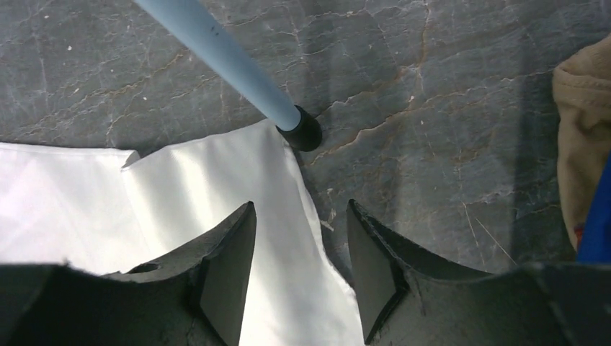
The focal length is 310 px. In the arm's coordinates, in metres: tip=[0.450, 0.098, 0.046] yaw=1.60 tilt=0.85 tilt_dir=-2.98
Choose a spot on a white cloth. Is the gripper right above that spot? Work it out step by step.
White cloth: at (102, 207)
Spot straight below the gripper: (310, 199)
Error right in the image ≈ -0.140 m
Error up in the image ≈ -0.008 m
Image right, in the arm's axes = (cos(yaw), sin(yaw)) = (cos(1.60), sin(1.60)) = (-0.029, 1.000)
Image up, in the arm's axes = (-sin(yaw), cos(yaw)) = (-1.000, -0.029)
Move = error right × image right + error up × image up = -0.140 × (-0.029, 1.000) + (-0.008) × (-1.000, -0.029) = (0.012, -0.140) m
Goal = tip + move = (0.450, 0.098) + (0.012, -0.140) = (0.462, -0.042) m
Distance to move = √(0.012² + (-0.140)²) = 0.141 m
Lined up (within 0.02 m)? 0.141 ≥ 0.02, so no
